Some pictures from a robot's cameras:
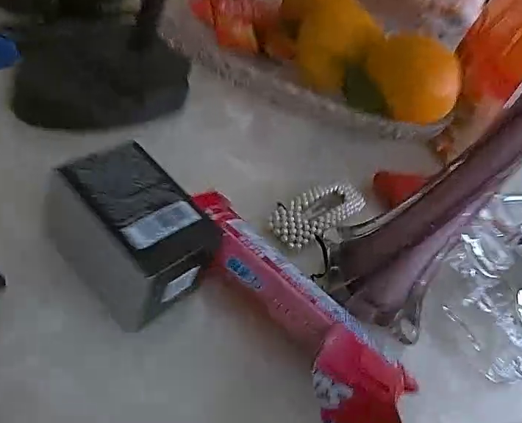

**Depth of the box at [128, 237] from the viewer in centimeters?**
14.4 centimetres

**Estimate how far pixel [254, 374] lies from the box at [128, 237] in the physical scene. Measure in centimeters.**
7.4 centimetres

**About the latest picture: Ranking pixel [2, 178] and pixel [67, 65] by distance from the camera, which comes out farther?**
Pixel [67, 65]

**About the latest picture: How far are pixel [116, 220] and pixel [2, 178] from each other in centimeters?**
8.9 centimetres

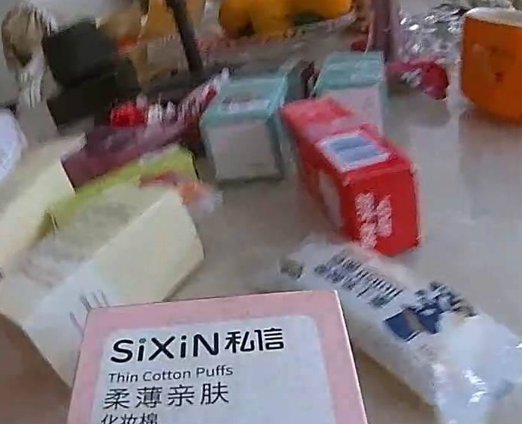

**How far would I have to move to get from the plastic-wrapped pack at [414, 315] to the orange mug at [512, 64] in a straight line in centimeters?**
25.1 centimetres

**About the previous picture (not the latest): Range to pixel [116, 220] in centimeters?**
14.6 centimetres

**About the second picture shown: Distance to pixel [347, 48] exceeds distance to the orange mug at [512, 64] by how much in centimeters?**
27.0 centimetres

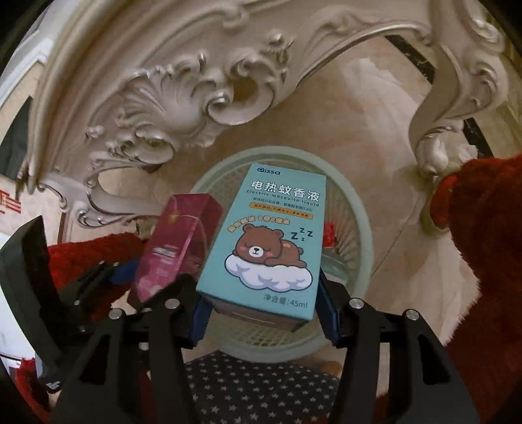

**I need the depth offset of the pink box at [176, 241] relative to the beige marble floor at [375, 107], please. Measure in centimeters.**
-27.0 centimetres

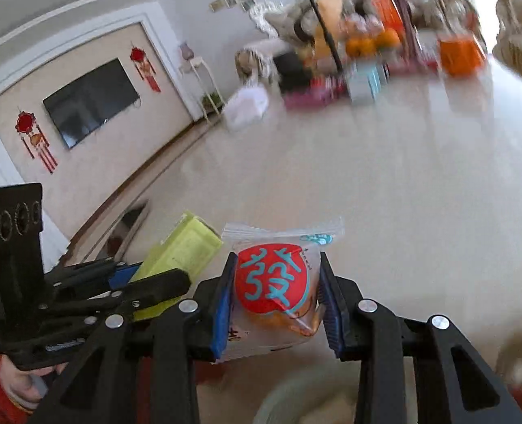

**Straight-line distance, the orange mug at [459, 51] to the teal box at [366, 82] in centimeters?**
21.2 centimetres

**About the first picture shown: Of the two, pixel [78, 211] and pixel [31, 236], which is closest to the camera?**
Pixel [78, 211]

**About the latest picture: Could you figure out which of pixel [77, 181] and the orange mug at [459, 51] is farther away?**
Pixel [77, 181]

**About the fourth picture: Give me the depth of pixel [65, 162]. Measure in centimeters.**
215.2 centimetres

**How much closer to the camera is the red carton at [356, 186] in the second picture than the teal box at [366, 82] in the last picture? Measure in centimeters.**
16.7 centimetres

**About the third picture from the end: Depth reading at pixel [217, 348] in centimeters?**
9.9 centimetres

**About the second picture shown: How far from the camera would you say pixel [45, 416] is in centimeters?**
17.4 centimetres

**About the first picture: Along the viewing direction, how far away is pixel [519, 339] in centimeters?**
22.8 centimetres

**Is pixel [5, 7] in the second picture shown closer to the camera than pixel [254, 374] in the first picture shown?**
No

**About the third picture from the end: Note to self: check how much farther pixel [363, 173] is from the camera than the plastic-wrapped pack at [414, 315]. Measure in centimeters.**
4.2 centimetres

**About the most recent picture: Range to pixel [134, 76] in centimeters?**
269.2 centimetres

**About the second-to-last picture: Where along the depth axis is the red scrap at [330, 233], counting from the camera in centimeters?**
28.8 centimetres

